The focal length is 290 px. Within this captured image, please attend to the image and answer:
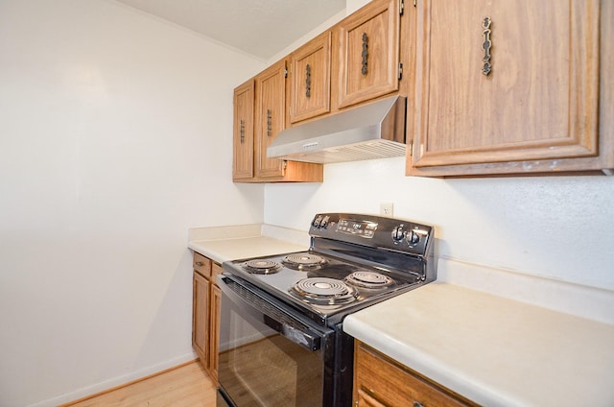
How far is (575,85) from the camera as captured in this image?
0.70m

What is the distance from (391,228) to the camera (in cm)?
134

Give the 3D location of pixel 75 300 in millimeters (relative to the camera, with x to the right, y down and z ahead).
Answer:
(-1431, 601, 1762)

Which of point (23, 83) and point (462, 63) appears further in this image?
point (23, 83)

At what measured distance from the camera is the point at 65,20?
168cm

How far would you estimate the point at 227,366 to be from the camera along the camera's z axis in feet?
4.71

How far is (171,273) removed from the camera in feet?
6.89

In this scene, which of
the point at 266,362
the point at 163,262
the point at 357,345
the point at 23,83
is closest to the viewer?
the point at 357,345

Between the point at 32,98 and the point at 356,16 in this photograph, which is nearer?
the point at 356,16

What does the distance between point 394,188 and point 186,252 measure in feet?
5.22

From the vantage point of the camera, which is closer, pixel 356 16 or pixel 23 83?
pixel 356 16

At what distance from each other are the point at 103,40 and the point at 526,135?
230 centimetres

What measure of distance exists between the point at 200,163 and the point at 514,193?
199 cm

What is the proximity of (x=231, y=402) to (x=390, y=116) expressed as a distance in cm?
149

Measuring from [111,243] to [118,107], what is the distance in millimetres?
886

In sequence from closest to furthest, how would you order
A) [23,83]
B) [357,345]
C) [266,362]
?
1. [357,345]
2. [266,362]
3. [23,83]

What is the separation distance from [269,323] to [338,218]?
752mm

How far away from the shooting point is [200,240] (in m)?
2.21

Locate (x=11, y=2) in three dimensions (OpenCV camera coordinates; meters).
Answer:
(-1.59, -1.08, 1.54)

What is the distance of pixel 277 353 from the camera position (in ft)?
3.56

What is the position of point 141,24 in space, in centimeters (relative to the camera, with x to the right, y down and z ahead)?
(-111, -120, 192)

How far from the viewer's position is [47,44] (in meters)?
1.64

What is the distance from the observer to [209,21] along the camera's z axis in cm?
196
